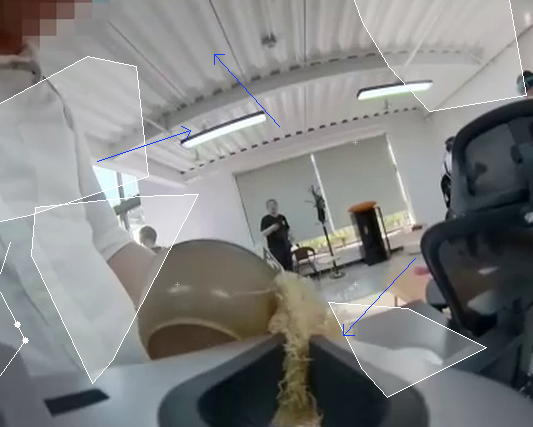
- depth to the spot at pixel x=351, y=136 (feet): 12.5
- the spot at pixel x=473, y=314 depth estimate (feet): 1.0
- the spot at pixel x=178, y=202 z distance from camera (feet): 13.9
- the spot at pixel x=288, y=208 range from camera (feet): 13.2
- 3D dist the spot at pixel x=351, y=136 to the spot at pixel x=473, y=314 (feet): 13.5
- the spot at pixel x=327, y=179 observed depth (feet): 12.8
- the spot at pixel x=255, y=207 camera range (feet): 13.5
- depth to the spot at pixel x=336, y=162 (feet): 12.8
